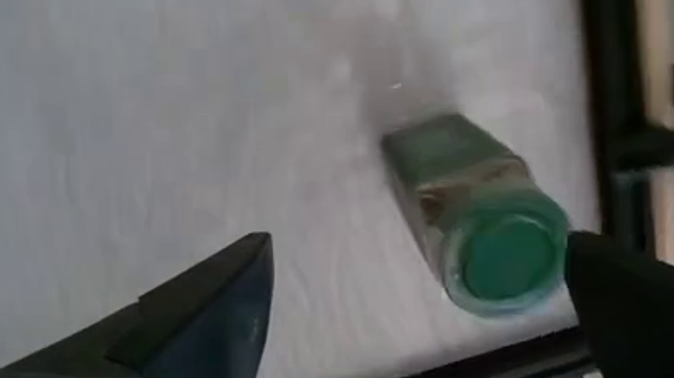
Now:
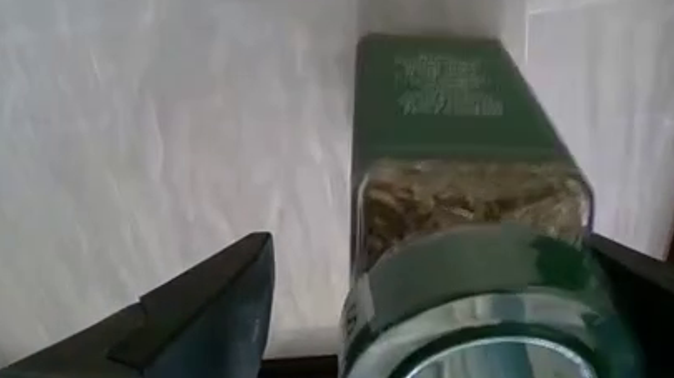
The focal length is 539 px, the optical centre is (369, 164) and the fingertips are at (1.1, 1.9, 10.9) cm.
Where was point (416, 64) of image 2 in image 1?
[419, 138]
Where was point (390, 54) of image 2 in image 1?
[403, 137]
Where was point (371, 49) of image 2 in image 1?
[390, 139]
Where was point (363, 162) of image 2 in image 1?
[410, 187]
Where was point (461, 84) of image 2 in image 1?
[446, 144]
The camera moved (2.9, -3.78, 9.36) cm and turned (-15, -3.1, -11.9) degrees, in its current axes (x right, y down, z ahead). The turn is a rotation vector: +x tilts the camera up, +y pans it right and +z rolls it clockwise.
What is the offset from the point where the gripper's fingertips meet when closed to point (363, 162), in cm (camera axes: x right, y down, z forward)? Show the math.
Same point in image 1: (410, 187)
Lens distortion: small
With the camera's turn undone = (410, 187) rotated by (15, 3.1, 11.9) degrees = (450, 56)
Disparity in y = 56 − 162 = -106 px
Pixels from centre = 56 − 164 = -108 px
Depth = (focal length × move down − pixels from centre × move ahead) / disparity = (539 × (-3.78) − (-108) × 9.36) / (-106) = (-2037.42 − (-1010.88)) / (-106) = -1026.54 / (-106) = 9.7 cm
Right of the camera = (x − centre x) × depth / focal length = (363 − 369) × 9.7 / 539 = -0.1 cm
Down from the camera = (y − centre y) × depth / focal length = (162 − 164) × 9.7 / 539 = 0.0 cm
Offset = (right, down, depth) − fingertips = (-0.1, 0.0, 9.7) − (1.1, 1.9, 10.9) = (-1.2, -1.9, -1.2) cm
If I closed now, would that point be between the fingertips? no
